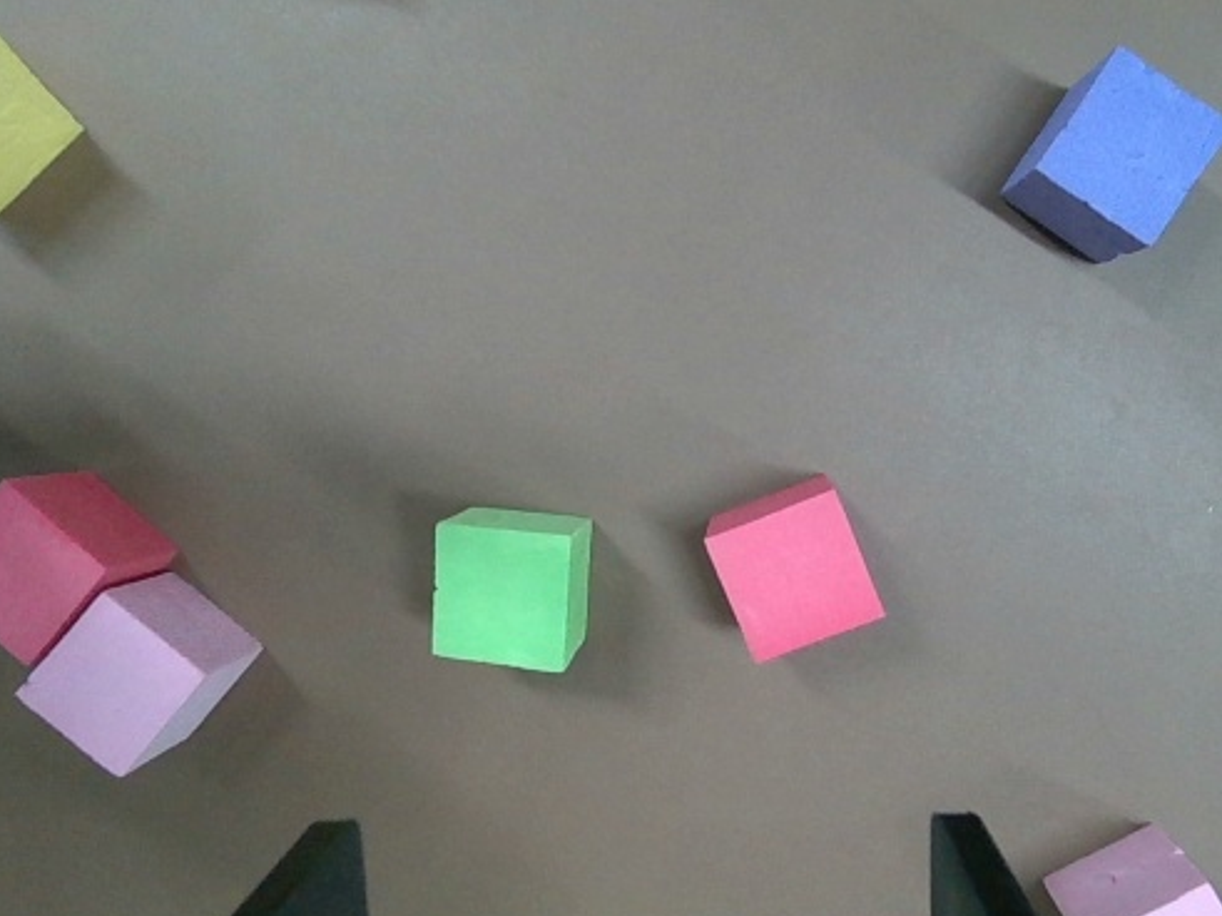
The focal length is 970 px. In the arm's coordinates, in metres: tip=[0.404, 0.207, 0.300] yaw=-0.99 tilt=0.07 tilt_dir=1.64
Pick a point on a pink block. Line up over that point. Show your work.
Pink block: at (787, 558)
Going straight down, the gripper lands at: (718, 570)
Error right in the image ≈ 0.029 m
Error up in the image ≈ 0.005 m
Image right, in the arm's axes = (cos(yaw), sin(yaw)) = (cos(-0.99), sin(-0.99)) = (0.549, -0.836)
Image up, in the arm's axes = (-sin(yaw), cos(yaw)) = (0.836, 0.549)
Move = error right × image right + error up × image up = 0.029 × (0.549, -0.836) + 0.005 × (0.836, 0.549) = (0.020, -0.021) m
Target = tip + move = (0.404, 0.207) + (0.020, -0.021) = (0.424, 0.186) m
Length of the move = √(0.020² + (-0.021)²) = 0.029 m
Lined up already (within 0.02 m)? 0.029 ≥ 0.02, so no
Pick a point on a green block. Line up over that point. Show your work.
Green block: at (511, 566)
Going straight down, the gripper lands at: (718, 570)
Error right in the image ≈ -0.088 m
Error up in the image ≈ 0.003 m
Image right, in the arm's axes = (cos(yaw), sin(yaw)) = (cos(-0.99), sin(-0.99)) = (0.549, -0.836)
Image up, in the arm's axes = (-sin(yaw), cos(yaw)) = (0.836, 0.549)
Move = error right × image right + error up × image up = -0.088 × (0.549, -0.836) + 0.003 × (0.836, 0.549) = (-0.046, 0.075) m
Target = tip + move = (0.404, 0.207) + (-0.046, 0.075) = (0.358, 0.282) m
Length of the move = √((-0.046)² + 0.075²) = 0.088 m
Lined up already (within 0.02 m)? 0.088 ≥ 0.02, so no
